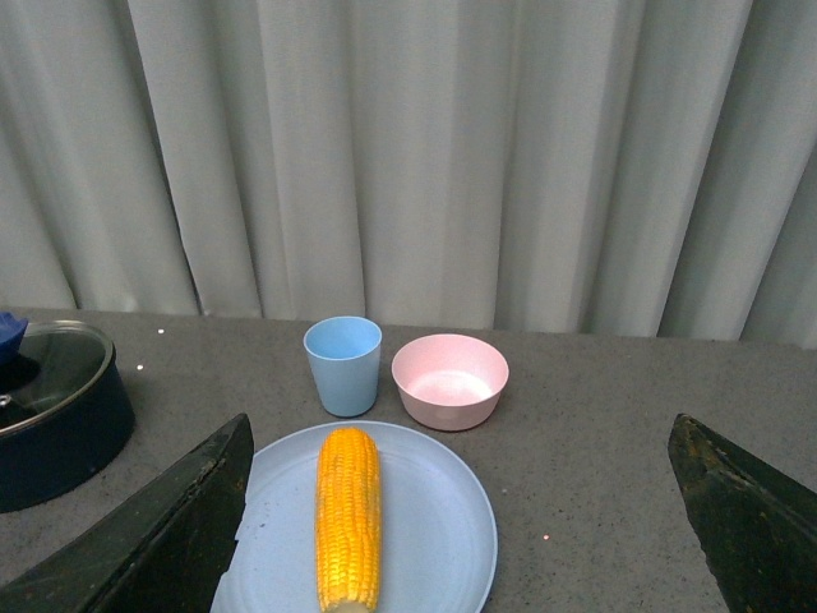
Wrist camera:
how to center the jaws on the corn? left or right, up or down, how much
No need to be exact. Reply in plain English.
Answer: It needs 5 centimetres to the left and 24 centimetres down.
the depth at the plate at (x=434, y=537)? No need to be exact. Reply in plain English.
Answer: The depth is 40 centimetres.
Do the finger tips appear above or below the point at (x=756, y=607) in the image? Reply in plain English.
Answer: The finger tips appear above the point at (x=756, y=607) in the image.
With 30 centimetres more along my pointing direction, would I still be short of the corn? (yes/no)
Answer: no
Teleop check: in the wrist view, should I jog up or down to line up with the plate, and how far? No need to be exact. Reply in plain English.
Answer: You need 28 centimetres down.
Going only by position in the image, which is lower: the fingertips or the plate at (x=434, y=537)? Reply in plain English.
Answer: In the image, the plate at (x=434, y=537) appears lower than the fingertips.
